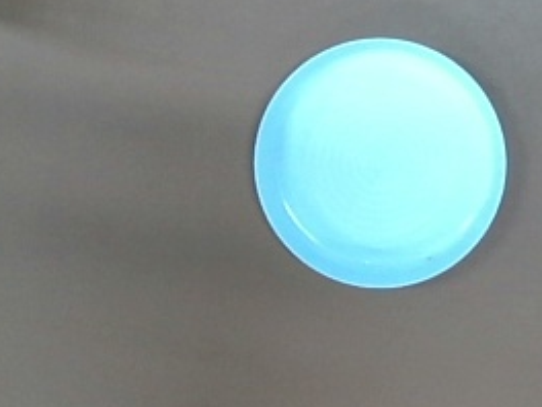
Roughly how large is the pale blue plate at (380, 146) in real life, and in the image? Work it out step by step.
Physical size ≈ 18.4 cm
Edge pixels: (255, 163), (506, 163)
Size in pixels = 506 - 255 = 251 px
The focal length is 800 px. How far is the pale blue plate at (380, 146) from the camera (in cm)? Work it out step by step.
Depth = focal length × physical size / size in pixels = 800 × 18.4 / 251 = 58.6 cm
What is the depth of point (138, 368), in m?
0.668
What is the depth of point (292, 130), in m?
0.596
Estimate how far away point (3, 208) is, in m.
0.642
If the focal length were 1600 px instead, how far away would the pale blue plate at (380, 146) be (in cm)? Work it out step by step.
Depth = focal length × physical size / size in pixels = 1600 × 18.4 / 251 = 117.3 cm
